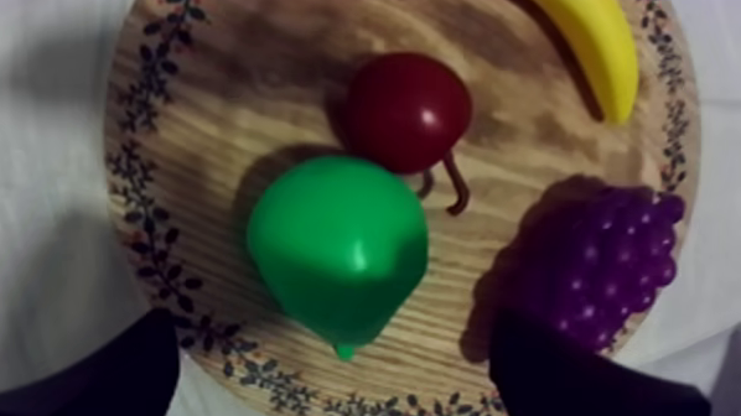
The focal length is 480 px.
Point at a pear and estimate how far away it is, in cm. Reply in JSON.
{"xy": [338, 245], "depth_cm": 16.1}
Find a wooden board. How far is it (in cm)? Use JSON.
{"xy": [143, 177], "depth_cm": 19.9}
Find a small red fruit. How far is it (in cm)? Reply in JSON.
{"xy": [408, 113], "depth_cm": 16.9}
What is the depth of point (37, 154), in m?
0.199
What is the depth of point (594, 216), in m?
0.197
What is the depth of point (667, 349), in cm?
26.8
